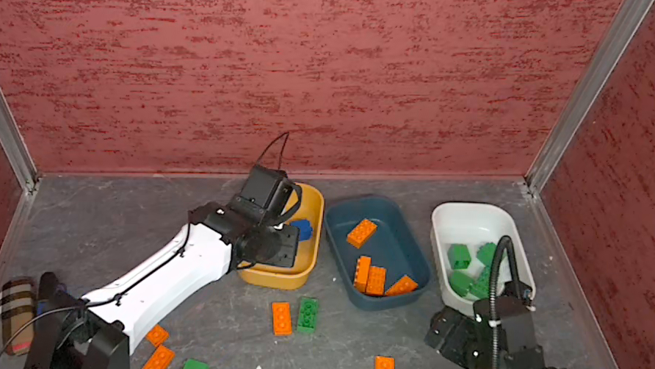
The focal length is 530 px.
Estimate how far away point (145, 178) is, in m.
1.236
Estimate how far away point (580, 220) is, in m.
1.118
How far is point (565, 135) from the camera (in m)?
1.147
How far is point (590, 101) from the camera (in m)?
1.080
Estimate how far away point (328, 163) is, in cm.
124.6
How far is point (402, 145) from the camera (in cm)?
120.0
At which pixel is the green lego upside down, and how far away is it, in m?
(309, 307), 1.003 m
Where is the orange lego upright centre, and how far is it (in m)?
(283, 322), 0.994 m
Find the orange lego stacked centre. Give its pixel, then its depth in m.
(361, 270), 1.047 m
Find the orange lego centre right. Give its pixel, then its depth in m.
(405, 284), 1.043 m
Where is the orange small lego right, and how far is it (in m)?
(376, 285), 1.041 m
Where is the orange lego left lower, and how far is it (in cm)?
(154, 367), 93.6 cm
